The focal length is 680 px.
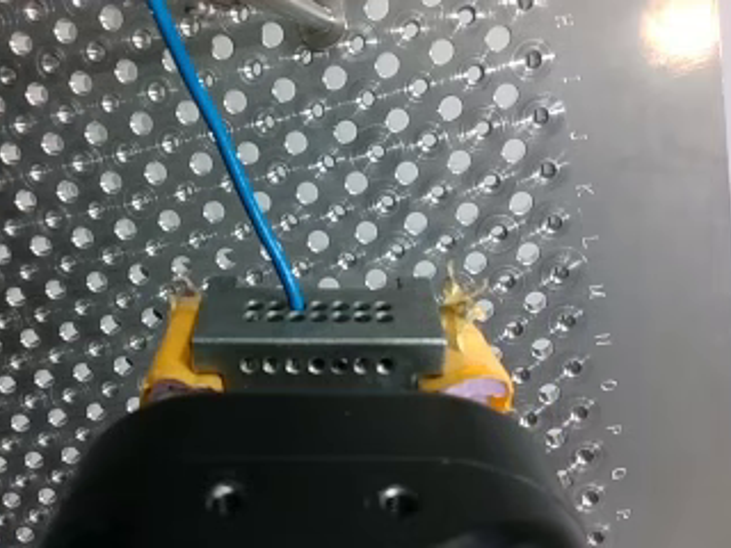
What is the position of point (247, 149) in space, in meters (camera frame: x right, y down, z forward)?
(-0.047, -0.050, 0.270)

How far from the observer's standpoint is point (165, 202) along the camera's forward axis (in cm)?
28.0

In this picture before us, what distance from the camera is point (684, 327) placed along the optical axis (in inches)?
10.85

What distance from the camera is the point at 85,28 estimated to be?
0.263 m

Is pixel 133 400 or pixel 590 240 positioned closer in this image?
pixel 590 240

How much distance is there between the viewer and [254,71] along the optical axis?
0.863 ft

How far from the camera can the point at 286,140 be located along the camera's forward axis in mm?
268

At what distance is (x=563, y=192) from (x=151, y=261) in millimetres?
169

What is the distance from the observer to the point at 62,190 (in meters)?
0.283

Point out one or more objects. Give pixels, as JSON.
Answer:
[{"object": "blue cable", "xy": [227, 149]}, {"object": "grey multi-hole connector", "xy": [314, 320]}]

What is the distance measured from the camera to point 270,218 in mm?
278

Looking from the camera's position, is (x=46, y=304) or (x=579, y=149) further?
(x=46, y=304)

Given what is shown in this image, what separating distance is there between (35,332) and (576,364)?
23.6 centimetres

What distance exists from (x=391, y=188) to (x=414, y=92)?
0.037 metres

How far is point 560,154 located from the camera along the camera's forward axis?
26.2cm

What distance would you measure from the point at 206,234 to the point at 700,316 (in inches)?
7.77

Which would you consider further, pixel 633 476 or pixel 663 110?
pixel 633 476

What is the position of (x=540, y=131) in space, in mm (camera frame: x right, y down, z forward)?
(64, -53, 260)
